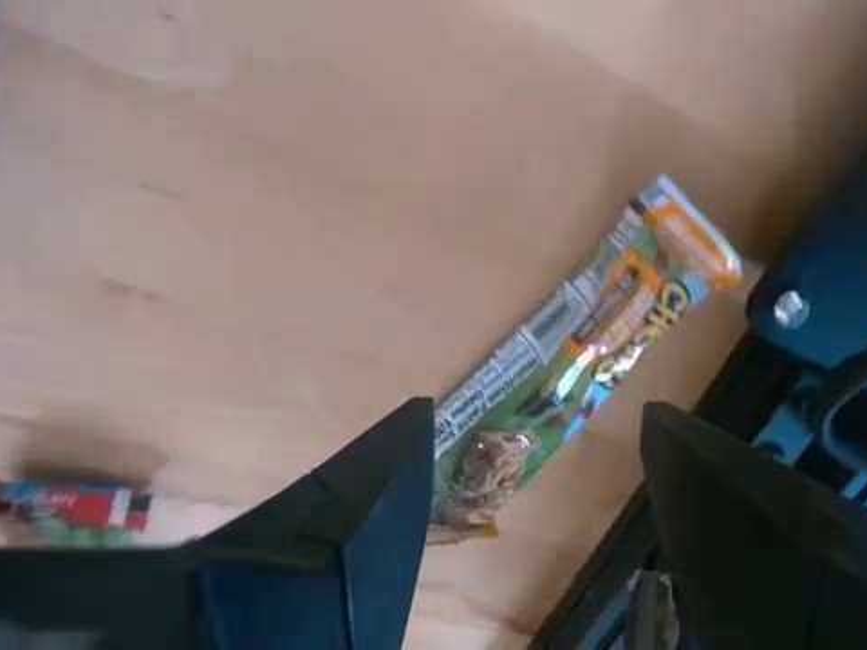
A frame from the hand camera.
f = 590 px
Horizontally, the granola bar is offset from the gripper to the right.
The granola bar lies ahead of the gripper tips, along the gripper axis, by 0.055 metres.
